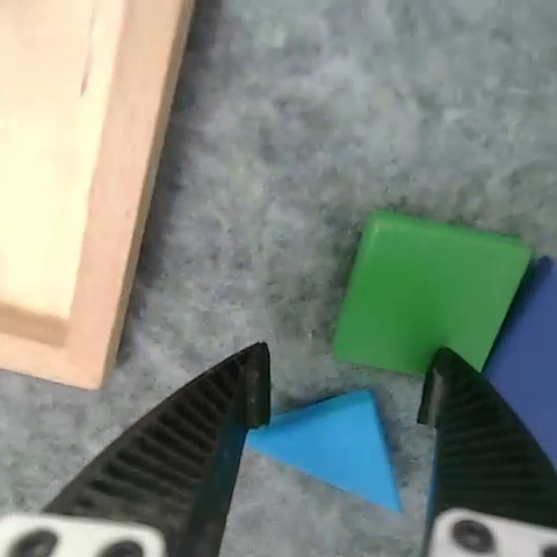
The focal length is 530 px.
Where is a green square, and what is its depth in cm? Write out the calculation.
Pixel: (429, 291)
Edge pixels: (350, 283), (504, 315)
Span in the image = √((504 − 350)² + (315 − 283)²) = 157 px
True span ≈ 3.4 cm
Depth = focal length × true span ÷ span in the image = 530 × 3.4 ÷ 157 = 11.5 cm
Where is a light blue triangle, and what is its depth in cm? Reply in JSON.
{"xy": [338, 441], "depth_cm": 13.1}
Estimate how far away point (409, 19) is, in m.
0.100
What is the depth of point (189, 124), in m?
0.109
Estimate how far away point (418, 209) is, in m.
0.115
